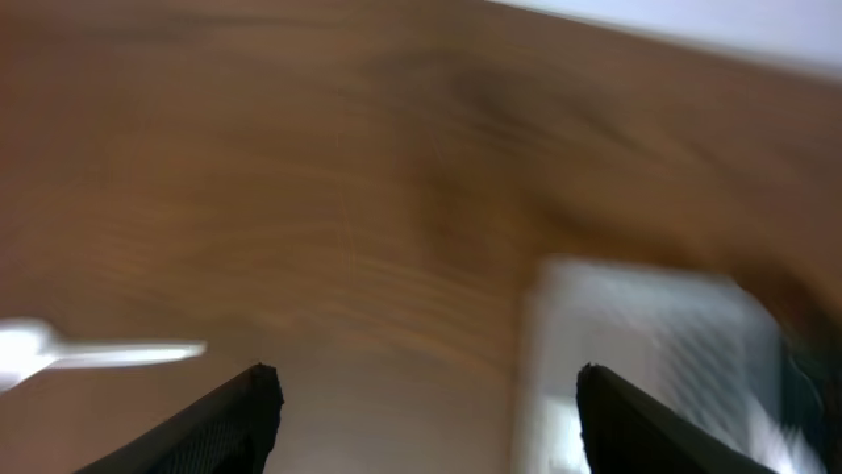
How far does the hand have to reach forward to get level with the white spoon at (x=33, y=350) in millimeters? A rough figure will do. Just the number.
177
Find the left/right offset of the white spoon at (x=33, y=350) relative to the tips of the gripper. Use millimeters. A rough figure will do. Just the number. Count right as positive.
-295
